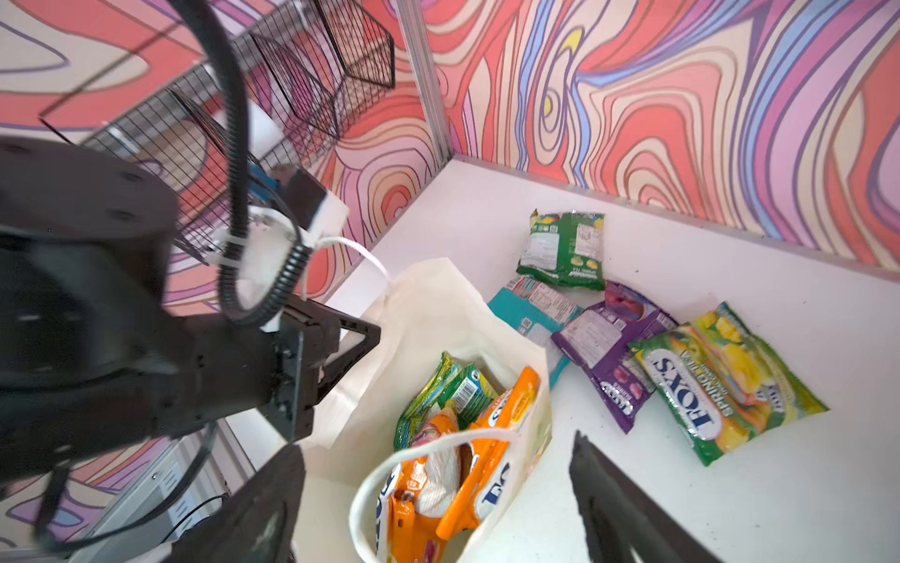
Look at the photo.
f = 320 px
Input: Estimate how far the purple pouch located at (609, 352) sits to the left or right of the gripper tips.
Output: right: 22.5 centimeters
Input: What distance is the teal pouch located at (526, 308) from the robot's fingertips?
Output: 40.6 centimeters
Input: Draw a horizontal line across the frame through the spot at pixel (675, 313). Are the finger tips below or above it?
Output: below
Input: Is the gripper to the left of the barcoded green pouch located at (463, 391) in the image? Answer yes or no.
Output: yes
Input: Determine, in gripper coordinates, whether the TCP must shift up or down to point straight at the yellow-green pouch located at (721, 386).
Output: down
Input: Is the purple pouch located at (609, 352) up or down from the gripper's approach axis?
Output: down
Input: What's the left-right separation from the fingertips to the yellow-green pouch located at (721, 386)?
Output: right: 32.8 centimeters
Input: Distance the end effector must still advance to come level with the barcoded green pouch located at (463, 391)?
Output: 20.1 centimeters
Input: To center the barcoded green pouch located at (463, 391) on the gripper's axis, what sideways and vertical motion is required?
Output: right: 3.0 centimeters and down: 17.1 centimeters
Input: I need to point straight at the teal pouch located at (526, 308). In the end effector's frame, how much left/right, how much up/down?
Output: right: 13.6 centimeters and down: 15.9 centimeters
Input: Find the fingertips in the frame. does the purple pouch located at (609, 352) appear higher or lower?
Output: higher
